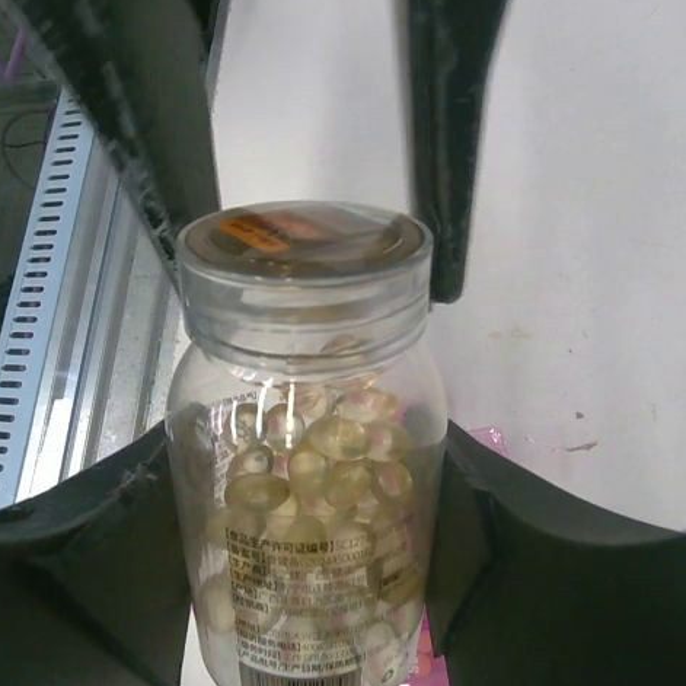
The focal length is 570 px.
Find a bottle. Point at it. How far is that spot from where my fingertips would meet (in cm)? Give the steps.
Where the fingertips would meet: at (309, 412), depth ≈ 14.9 cm
Bottle: at (308, 398), depth ≈ 8.1 cm
Forward = object depth - fingertip depth = 8.1 - 14.9 = -6.8 cm
Right of the fingertips ≈ 0.0 cm
Down from the fingertips ≈ -1.0 cm
Distance = √(forward² + right² + down²) = √((-6.8)² + 0.0² + (-1.0)²) = 6.9 cm
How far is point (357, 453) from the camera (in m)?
0.084
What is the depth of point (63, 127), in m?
0.421
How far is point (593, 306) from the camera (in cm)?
31.0
